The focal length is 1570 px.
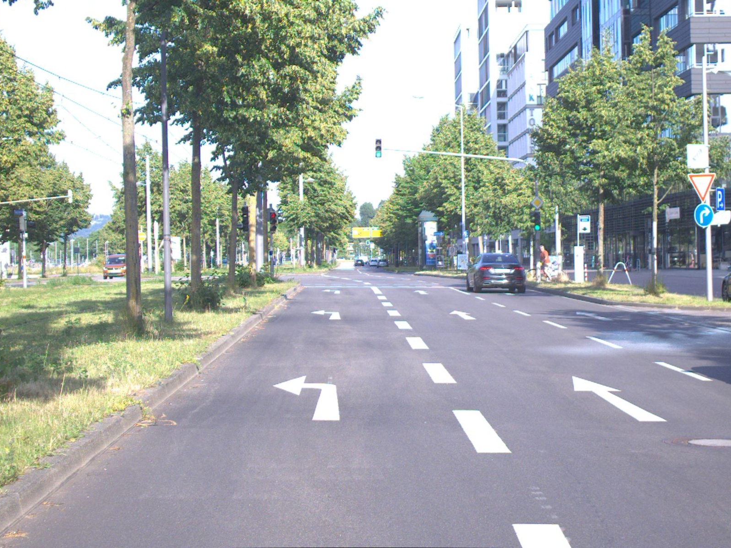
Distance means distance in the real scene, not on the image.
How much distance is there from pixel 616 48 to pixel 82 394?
4072cm

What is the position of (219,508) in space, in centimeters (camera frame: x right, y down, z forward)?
(-86, 137, 921)

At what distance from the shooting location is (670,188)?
1752 inches

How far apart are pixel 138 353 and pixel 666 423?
8148 millimetres

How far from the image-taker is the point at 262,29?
2318 centimetres

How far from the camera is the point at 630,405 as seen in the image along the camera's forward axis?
15473mm

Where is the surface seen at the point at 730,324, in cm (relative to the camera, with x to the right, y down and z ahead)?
(736, 102, 3162)

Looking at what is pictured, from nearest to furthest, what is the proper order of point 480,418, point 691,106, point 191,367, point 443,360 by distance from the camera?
1. point 480,418
2. point 191,367
3. point 443,360
4. point 691,106

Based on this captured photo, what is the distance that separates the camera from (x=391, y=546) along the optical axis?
8.01 m

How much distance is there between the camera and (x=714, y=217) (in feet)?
132

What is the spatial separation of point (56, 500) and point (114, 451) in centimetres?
227

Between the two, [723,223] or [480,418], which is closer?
[480,418]

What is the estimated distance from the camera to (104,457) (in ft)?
36.2

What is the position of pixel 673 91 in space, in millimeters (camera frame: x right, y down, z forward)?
(8519, -5023, 43326)

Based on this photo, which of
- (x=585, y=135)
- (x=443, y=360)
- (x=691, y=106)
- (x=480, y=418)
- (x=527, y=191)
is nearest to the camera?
(x=480, y=418)

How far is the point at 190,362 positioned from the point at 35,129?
45.5 meters

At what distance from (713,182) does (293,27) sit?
771 inches

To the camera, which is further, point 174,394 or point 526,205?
point 526,205

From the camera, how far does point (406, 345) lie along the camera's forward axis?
24.7 metres

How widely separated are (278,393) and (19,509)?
8096mm

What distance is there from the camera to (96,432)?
11635 millimetres

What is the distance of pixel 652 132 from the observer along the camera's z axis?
4443 cm

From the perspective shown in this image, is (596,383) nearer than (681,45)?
Yes
